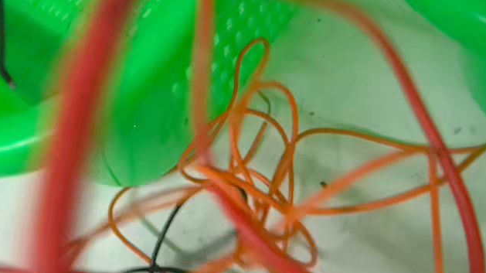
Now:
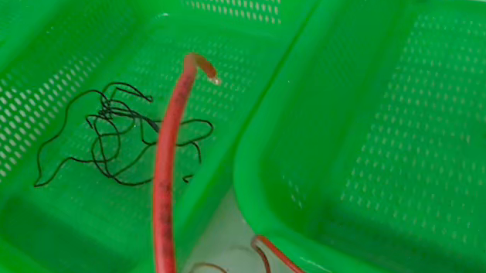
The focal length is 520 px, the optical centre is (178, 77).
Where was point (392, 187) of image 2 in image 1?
out of view
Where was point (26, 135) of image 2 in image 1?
out of view
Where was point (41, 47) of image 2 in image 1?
out of view
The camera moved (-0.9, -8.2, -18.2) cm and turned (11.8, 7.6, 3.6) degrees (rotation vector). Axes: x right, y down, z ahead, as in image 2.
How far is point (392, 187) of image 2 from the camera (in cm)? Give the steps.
Same point in image 1: out of view, so can't triangulate
Estimated depth ≈ 40.2 cm
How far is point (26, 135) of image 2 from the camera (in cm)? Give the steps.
Same point in image 1: out of view, so can't triangulate
Estimated depth ≈ 51.7 cm
